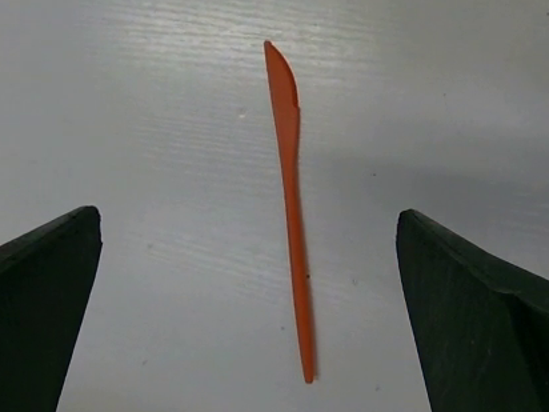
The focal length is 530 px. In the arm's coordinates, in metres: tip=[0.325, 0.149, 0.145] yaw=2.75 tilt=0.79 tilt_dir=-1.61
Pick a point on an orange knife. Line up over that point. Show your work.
Orange knife: pixel (288, 172)
Going straight down, the gripper lands at: (339, 157)
Gap right in the picture: about -0.027 m
Gap up in the picture: about -0.010 m
Picture right, in the arm's axes = (cos(yaw), sin(yaw)) = (cos(2.75), sin(2.75)) = (-0.924, 0.382)
Picture up, in the arm's axes = (-sin(yaw), cos(yaw)) = (-0.382, -0.924)
Move = gap right * picture right + gap up * picture up = -0.027 * (-0.924, 0.382) + (-0.010) * (-0.382, -0.924) = (0.029, -0.001) m
New position = tip + move = (0.325, 0.149) + (0.029, -0.001) = (0.354, 0.148) m
Length of the move = sqrt(0.029^2 + (-0.001)^2) = 0.029 m
Lined up before moving (within 0.02 m)? 0.029 >= 0.02, so no
